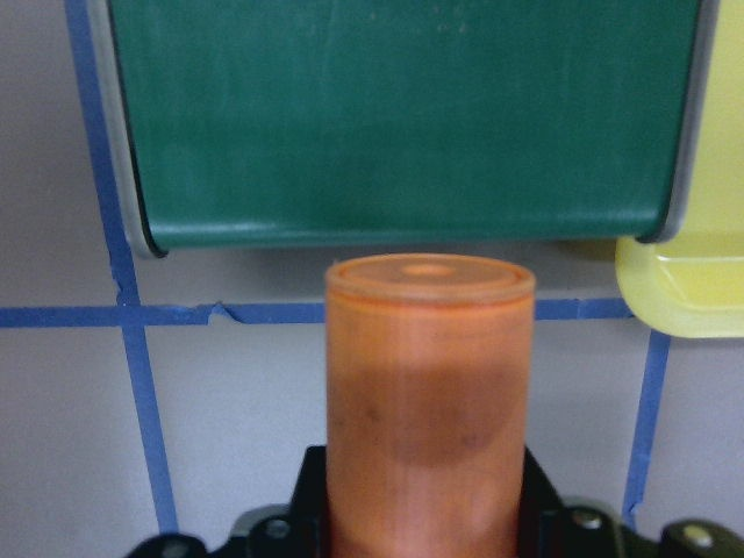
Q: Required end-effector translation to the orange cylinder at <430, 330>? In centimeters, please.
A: right 0.0, then up 5.1, then back 4.0
